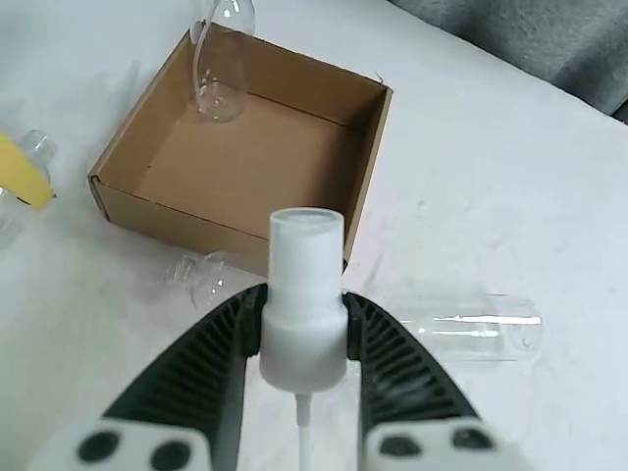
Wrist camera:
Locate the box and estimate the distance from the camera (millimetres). (128,196), 252mm
